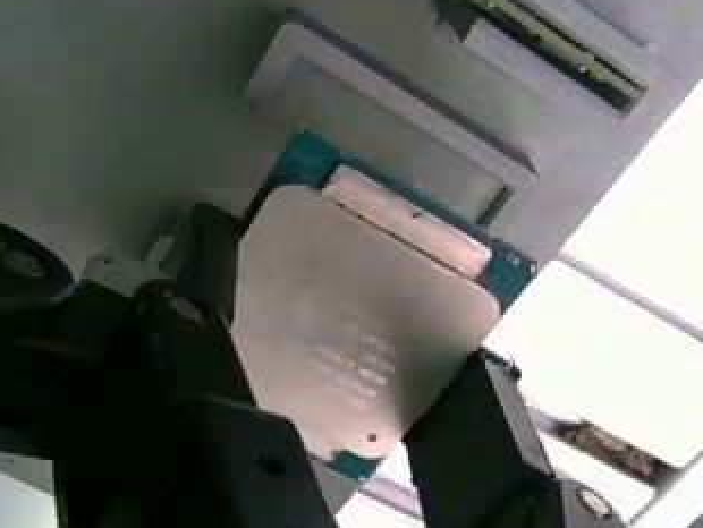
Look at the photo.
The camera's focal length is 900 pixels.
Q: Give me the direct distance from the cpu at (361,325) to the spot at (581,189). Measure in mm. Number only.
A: 67
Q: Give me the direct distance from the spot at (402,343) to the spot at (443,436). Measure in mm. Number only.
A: 17
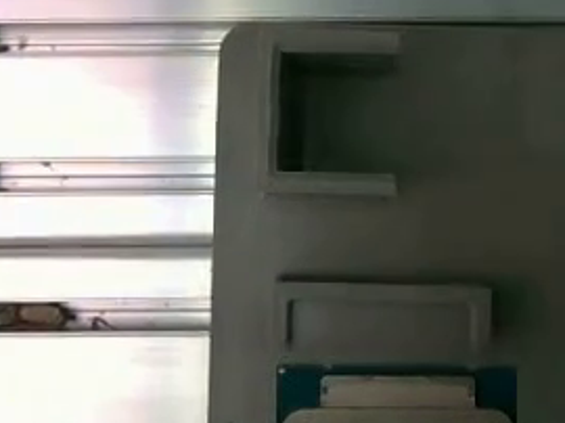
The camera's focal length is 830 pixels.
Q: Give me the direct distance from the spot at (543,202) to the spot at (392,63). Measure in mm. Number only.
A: 59
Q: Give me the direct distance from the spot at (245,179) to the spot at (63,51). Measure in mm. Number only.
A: 65
